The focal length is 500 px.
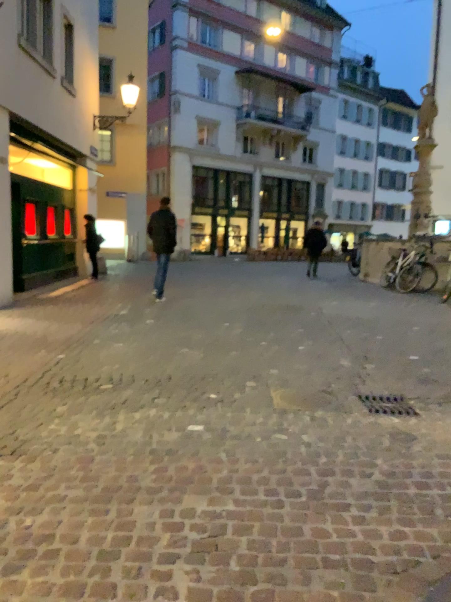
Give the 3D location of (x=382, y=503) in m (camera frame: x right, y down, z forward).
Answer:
(0.75, 0.99, 2.37)

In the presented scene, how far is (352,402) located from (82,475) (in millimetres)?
2108

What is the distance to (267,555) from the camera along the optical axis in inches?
78.5

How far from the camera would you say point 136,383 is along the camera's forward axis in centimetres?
421

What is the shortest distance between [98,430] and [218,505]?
1.19 metres

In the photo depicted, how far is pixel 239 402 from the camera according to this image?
3793 millimetres

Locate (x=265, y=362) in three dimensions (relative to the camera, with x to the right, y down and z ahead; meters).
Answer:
(0.40, 0.66, 4.90)

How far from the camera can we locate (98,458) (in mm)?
2820

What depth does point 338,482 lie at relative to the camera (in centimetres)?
257

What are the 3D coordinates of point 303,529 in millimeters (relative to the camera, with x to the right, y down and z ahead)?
(339, 1013, 2162)

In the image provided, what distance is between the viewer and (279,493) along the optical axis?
244cm

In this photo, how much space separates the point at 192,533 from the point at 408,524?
950 millimetres

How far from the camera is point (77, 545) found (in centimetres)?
206

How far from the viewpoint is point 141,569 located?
6.27 ft

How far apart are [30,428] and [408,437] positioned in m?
2.43

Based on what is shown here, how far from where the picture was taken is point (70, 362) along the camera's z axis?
4.82 meters

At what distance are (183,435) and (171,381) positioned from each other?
45.5 inches
